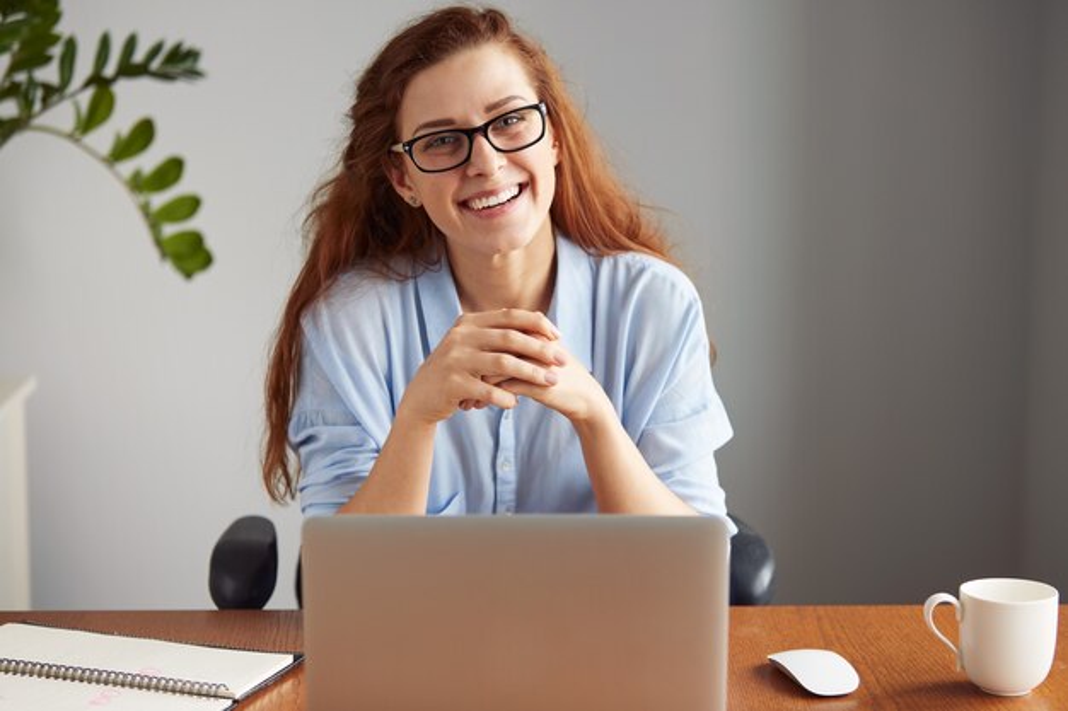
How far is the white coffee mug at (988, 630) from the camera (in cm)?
130.0
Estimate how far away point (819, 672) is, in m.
1.334
